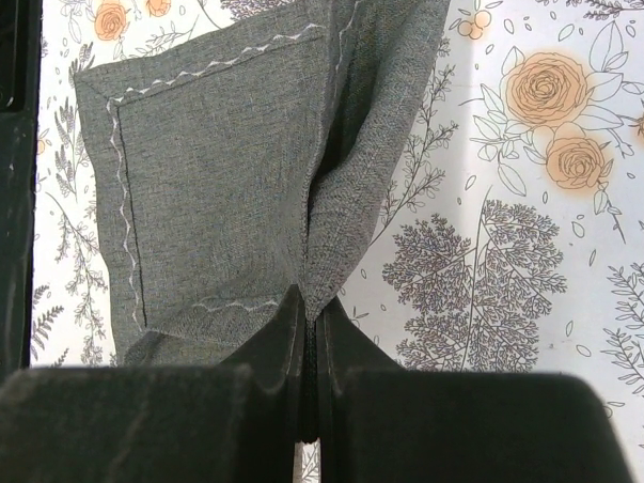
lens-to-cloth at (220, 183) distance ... 25.8 cm
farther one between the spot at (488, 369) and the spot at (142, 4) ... the spot at (142, 4)
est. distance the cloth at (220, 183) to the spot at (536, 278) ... 18.6 cm
